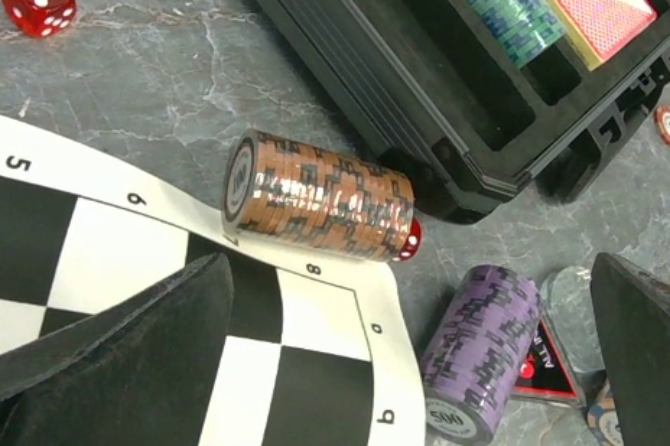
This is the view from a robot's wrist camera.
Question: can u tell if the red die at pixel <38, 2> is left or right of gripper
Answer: Left.

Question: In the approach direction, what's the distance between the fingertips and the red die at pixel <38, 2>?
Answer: Around 10.9 cm.

